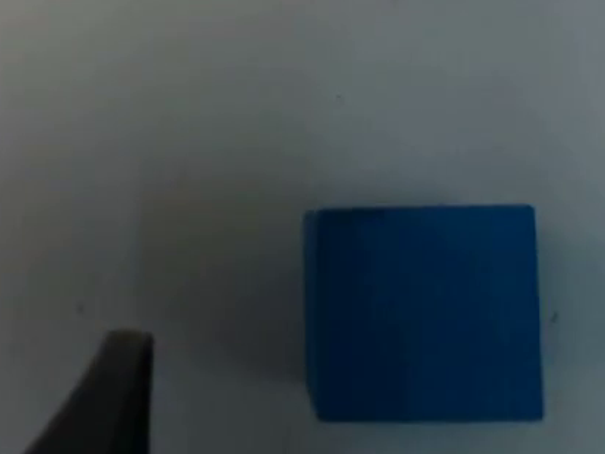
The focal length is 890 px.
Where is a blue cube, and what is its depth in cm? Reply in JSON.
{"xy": [424, 294], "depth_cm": 20.6}
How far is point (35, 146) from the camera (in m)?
0.270
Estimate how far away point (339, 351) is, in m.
0.206
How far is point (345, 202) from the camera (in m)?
0.261
